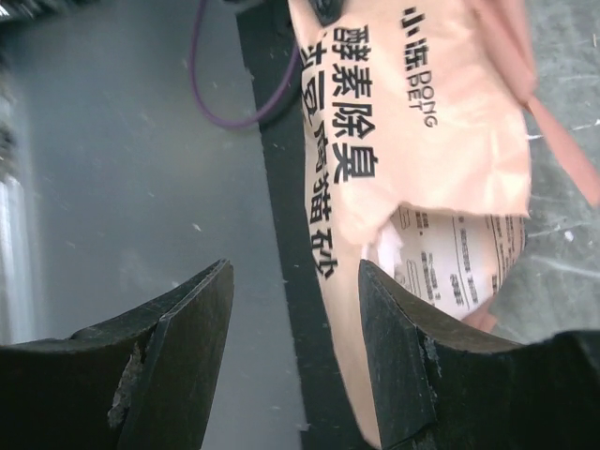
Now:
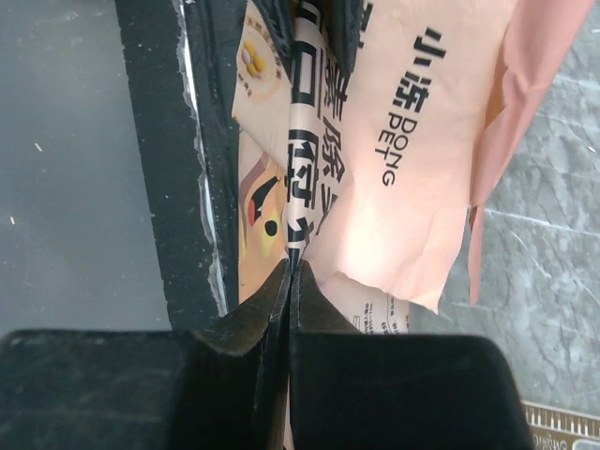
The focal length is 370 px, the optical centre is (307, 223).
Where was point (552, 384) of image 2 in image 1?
out of view
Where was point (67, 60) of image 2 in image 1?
[220, 160]
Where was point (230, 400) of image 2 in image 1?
on the gripper
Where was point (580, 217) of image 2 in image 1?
out of view
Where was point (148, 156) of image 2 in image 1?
[282, 232]
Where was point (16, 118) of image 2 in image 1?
[182, 206]
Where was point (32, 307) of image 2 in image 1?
hidden
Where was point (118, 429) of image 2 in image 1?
on the gripper
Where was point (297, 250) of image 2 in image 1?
moved
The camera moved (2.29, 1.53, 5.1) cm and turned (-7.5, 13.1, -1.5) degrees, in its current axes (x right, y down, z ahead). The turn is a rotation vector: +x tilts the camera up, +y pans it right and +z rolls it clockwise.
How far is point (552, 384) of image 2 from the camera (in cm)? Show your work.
Same point in image 1: out of view, so can't triangulate
Depth by eye ≈ 28.7 cm
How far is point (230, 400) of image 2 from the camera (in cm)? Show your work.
Same point in image 1: it moves with the camera, so can't triangulate
Depth by eye ≈ 4.9 cm
